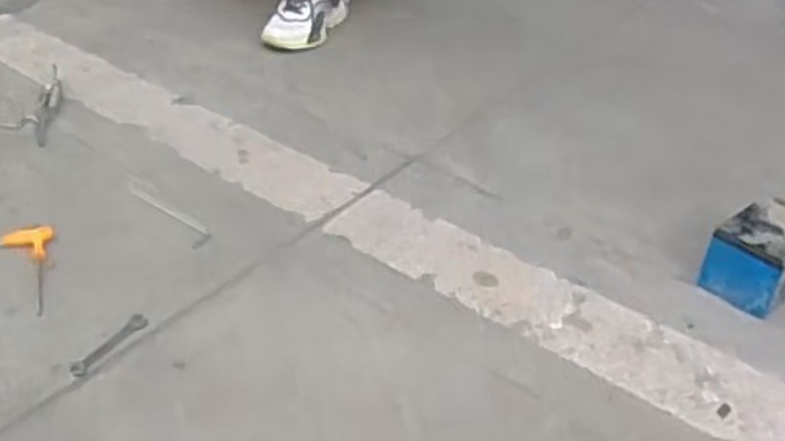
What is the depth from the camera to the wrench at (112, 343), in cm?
109.2
